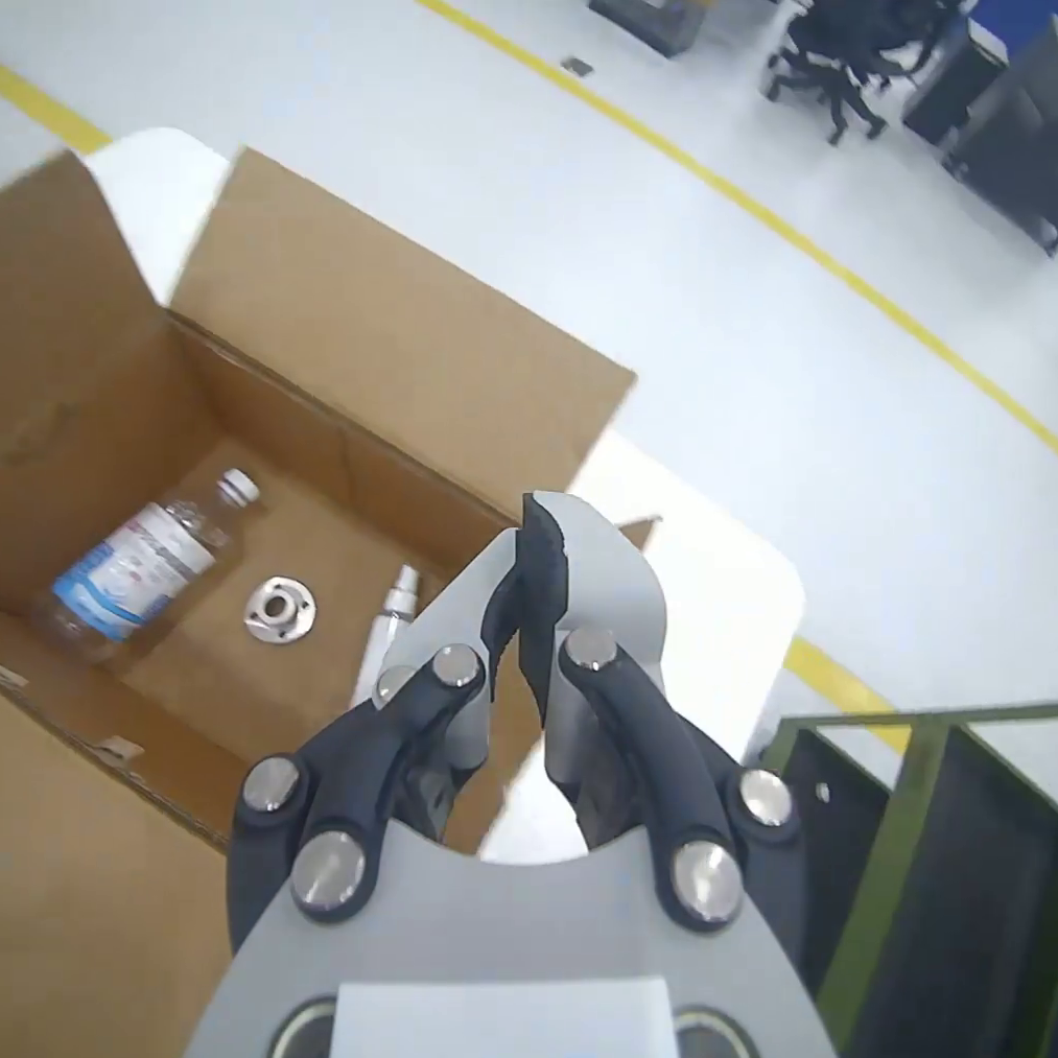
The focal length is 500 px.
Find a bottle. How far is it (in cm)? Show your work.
Location: (132, 575)
Edge pixels: (122, 526), (180, 592)
Apparent span = sqrt((180 - 122)^2 + (592 - 526)^2) = 88 px
Real span: about 6.4 cm
Distance from the camera = focal length * real span / apparent span = 500 * 6.4 / 88 = 36.4 cm
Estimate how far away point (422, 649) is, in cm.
9.3
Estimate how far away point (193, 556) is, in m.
0.39
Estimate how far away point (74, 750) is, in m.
0.24
